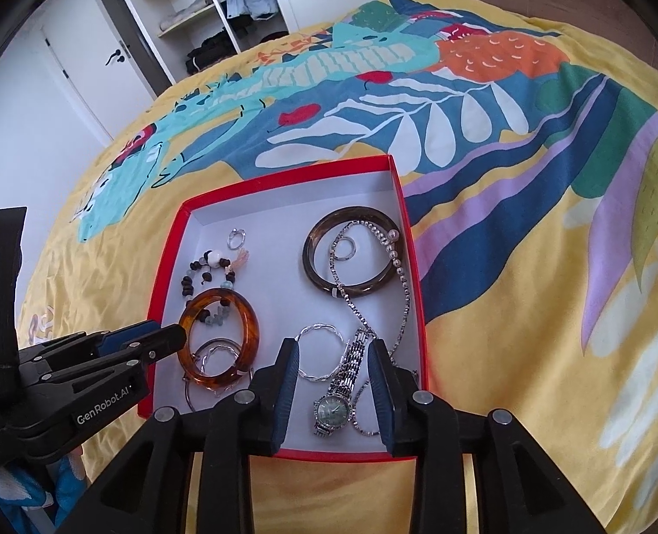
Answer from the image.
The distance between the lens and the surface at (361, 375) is 16.1 centimetres.
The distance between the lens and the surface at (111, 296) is 27.1 centimetres.
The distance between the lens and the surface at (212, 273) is 23.1 centimetres.
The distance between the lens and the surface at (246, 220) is 25.0 centimetres.
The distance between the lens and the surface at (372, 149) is 25.2 centimetres.
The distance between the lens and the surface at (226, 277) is 21.8 centimetres.
